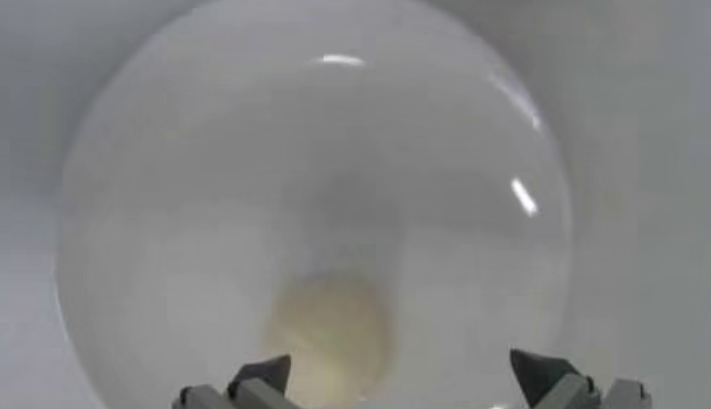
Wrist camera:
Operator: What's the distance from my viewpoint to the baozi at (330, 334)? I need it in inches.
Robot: 13.5
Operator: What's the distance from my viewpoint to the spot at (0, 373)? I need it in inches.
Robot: 12.0
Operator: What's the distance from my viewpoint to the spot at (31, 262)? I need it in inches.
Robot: 12.1
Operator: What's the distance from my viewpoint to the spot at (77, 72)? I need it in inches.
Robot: 12.2
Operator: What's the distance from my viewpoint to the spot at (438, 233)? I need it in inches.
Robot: 14.0
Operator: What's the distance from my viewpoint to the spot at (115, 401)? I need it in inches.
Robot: 12.2
